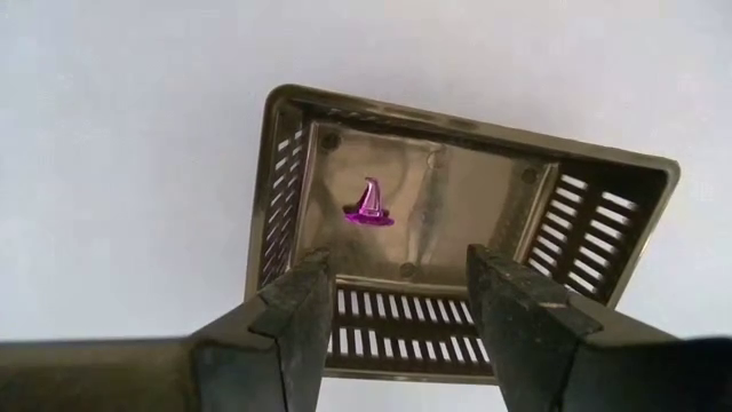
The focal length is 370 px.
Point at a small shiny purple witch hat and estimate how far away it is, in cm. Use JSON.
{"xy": [367, 213], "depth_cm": 17.9}
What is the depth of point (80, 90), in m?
0.153
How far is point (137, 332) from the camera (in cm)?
19.2
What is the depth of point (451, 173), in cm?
18.1
